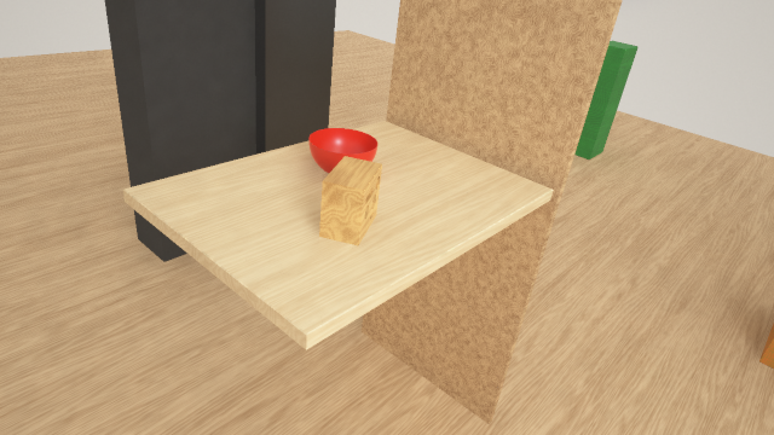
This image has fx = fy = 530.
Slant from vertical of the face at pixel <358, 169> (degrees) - 90 degrees
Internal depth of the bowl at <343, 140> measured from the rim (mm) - 61 mm
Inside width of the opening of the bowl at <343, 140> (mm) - 147 mm
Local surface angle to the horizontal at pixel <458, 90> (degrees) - 90 degrees
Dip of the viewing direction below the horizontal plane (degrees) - 29 degrees
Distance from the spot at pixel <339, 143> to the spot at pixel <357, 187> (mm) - 391 mm
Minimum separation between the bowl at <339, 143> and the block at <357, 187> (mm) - 113 mm
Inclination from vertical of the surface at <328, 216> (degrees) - 0 degrees
